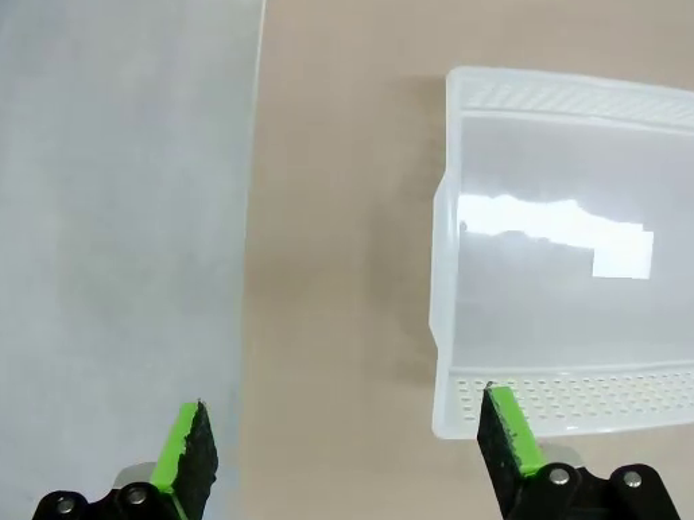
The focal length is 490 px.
Question: How far into the scene is the table near (x=344, y=197), counting from the camera in centimeters? Tell me briefly.
Answer: The scene depth at the table near (x=344, y=197) is 34.0 centimetres.

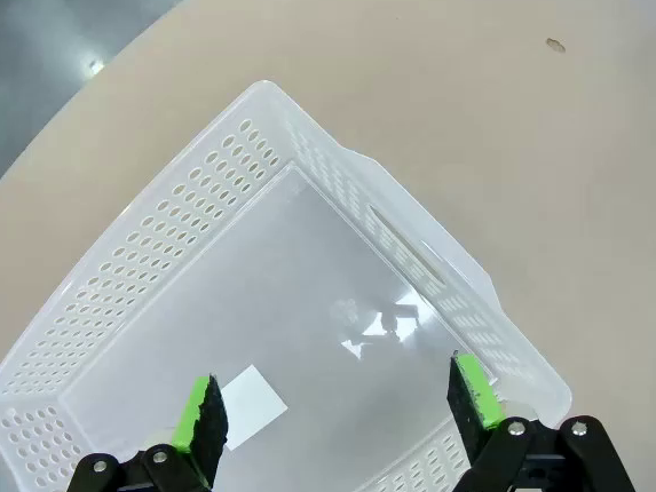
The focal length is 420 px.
Question: How far into the scene is the basket near (x=182, y=216), counting from the camera in centimeters? Tell me briefly.
Answer: The scene depth at the basket near (x=182, y=216) is 21.9 centimetres.

